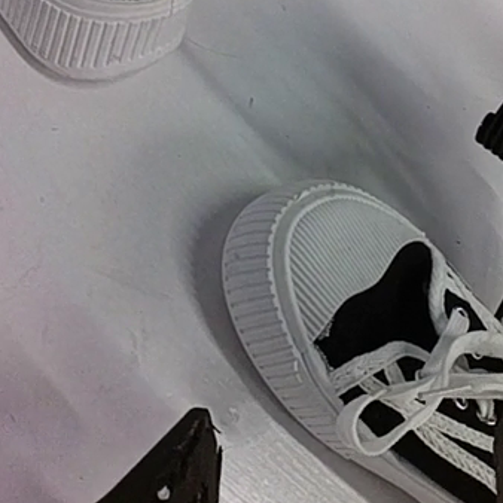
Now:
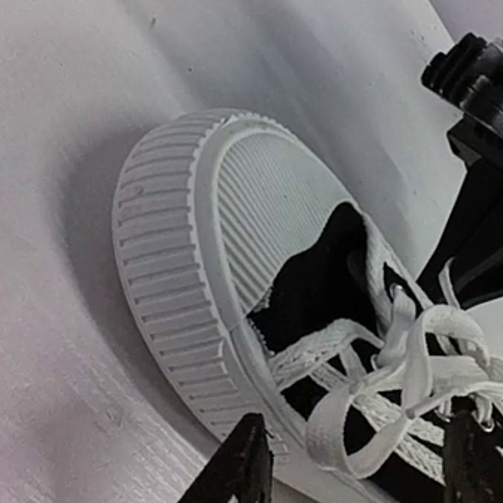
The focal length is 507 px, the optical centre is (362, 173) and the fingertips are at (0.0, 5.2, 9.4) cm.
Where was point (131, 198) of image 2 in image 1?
[232, 261]
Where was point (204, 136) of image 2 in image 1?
[280, 212]
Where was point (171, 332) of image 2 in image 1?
[265, 353]
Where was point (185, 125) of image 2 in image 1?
[268, 203]
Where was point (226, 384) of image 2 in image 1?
[302, 390]
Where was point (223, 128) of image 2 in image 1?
[296, 204]
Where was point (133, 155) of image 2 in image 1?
[233, 227]
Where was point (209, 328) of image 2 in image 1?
[287, 351]
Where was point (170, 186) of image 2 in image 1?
[255, 253]
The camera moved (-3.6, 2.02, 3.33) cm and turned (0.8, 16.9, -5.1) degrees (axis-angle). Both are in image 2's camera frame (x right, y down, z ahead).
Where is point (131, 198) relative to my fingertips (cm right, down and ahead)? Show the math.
Match in image 1: (232, 261)
Lens distortion: too large to triangulate
Depth by eye ≈ 11.6 cm
Right of the camera ≈ -5.7 cm
Down from the camera ≈ 0.6 cm
From the fingertips = (right, down, depth) − fingertips = (-5.7, 0.6, 11.6) − (0.0, 5.2, 9.4) = (-5.7, -4.6, 2.2) cm
Is that point where the fingertips would close? no
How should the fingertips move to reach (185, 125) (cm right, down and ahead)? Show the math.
Match in image 1: (268, 203)
Lens distortion: too large to triangulate
Depth by eye ≈ 13.2 cm
Right of the camera ≈ -4.8 cm
Down from the camera ≈ -1.3 cm
From the fingertips = (right, down, depth) − fingertips = (-4.8, -1.3, 13.2) − (0.0, 5.2, 9.4) = (-4.8, -6.5, 3.8) cm
Is that point where the fingertips would close? no
